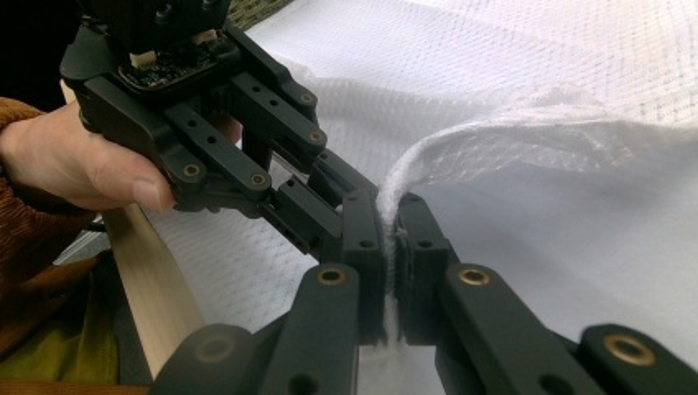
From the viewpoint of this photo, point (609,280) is 148 mm away.
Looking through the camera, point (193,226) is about 223 mm away.
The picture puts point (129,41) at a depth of 124 mm.
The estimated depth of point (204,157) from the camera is 134 mm.
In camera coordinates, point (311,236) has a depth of 134 mm.
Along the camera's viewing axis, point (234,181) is 132 mm out.
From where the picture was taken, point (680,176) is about 163 mm away.
